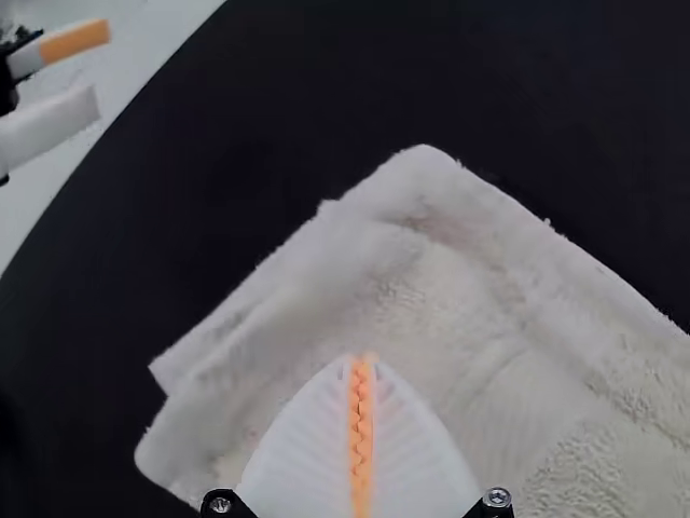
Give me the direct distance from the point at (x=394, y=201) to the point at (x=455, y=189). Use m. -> About 0.030 metres.
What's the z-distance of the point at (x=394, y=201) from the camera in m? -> About 0.279 metres.
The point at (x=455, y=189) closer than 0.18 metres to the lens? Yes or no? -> No.
